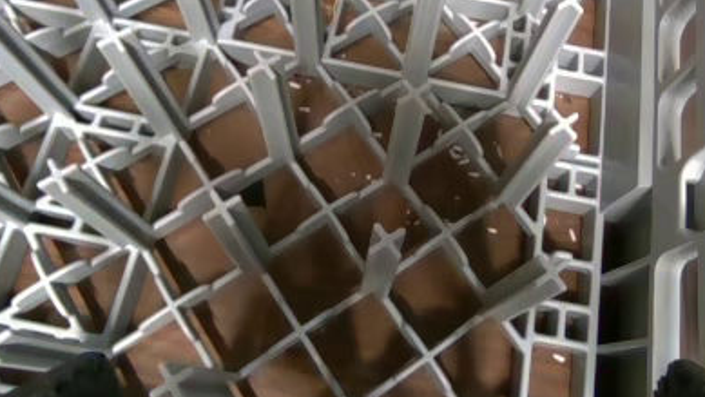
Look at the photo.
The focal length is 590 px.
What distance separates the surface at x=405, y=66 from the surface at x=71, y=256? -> 17.2 cm
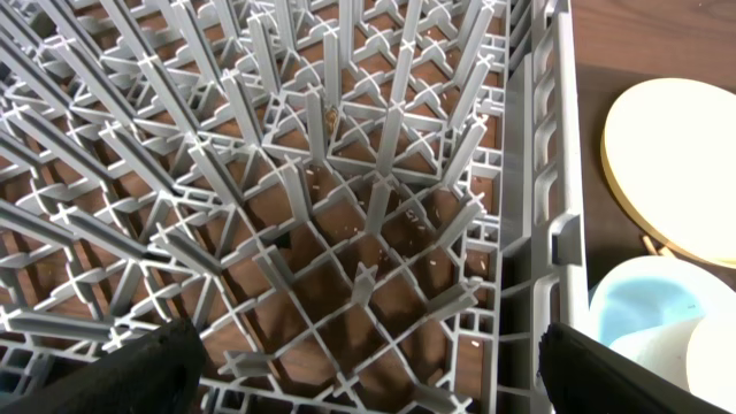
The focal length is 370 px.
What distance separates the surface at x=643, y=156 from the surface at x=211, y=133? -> 37.6 cm
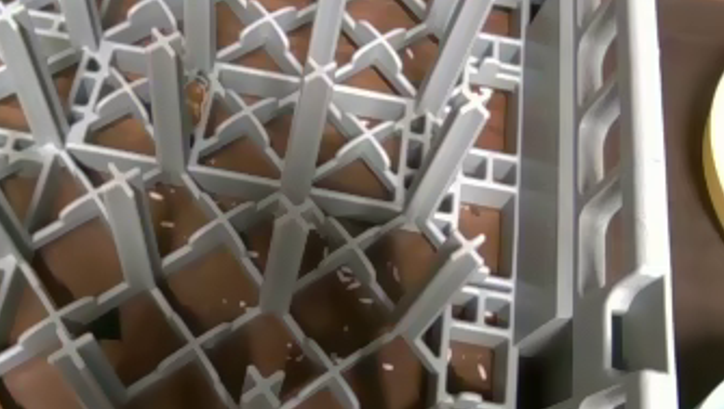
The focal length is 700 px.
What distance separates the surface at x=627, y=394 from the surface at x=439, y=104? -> 15.7 cm
